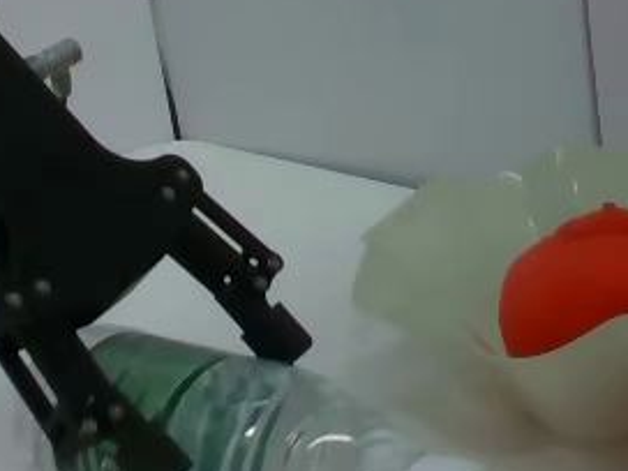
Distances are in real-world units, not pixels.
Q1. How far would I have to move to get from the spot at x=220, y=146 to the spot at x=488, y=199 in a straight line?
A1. The distance is about 40.6 centimetres.

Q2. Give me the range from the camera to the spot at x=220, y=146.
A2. Approximately 97.7 centimetres.

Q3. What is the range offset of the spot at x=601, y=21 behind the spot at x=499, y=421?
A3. Something like 14.0 centimetres.

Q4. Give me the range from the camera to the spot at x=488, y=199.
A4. Close to 59.9 centimetres.

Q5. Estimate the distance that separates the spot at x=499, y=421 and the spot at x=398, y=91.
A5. Straight line: 32.2 centimetres.

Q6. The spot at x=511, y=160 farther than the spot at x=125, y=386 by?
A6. By about 29.3 centimetres.

